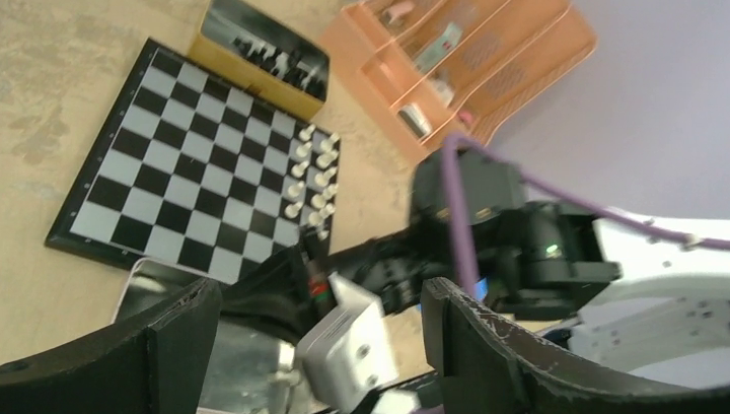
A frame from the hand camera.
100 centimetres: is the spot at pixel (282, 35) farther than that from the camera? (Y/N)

N

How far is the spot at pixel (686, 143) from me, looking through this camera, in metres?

approximately 0.747 metres

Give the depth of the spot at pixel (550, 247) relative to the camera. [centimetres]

approximately 30.6 centimetres

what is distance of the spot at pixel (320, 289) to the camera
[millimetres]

approximately 268 millimetres

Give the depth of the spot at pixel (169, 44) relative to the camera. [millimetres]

approximately 549 millimetres

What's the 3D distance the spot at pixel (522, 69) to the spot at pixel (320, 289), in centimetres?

approximately 78.0 centimetres

